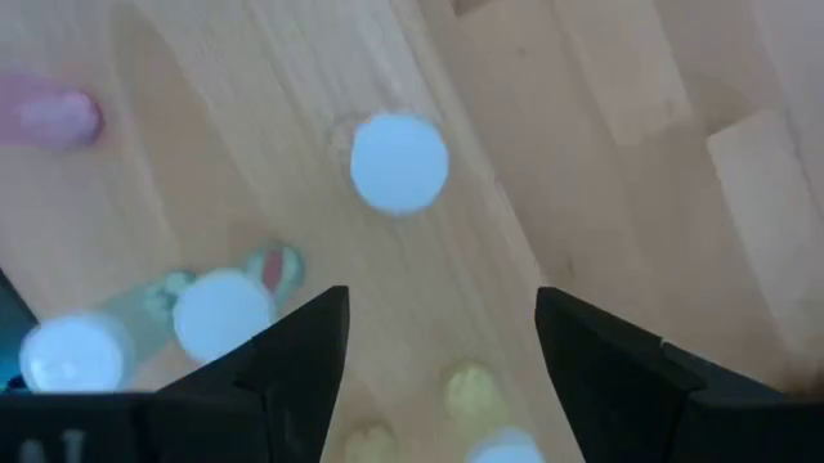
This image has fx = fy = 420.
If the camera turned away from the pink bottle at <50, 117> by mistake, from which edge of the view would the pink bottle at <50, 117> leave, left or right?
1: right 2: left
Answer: 2
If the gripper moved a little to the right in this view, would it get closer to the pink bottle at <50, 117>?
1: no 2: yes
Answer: 1
